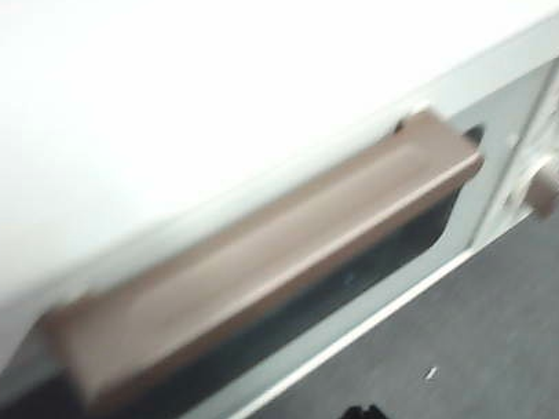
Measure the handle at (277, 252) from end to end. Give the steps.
True span ≈ 13.5 cm
Edge pixels: (66, 367), (474, 146)
Span in the image = √((474 − 66)² + (367 − 146)²) = 464 px
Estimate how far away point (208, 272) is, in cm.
17.0
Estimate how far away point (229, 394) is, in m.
0.297
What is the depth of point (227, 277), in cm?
16.9
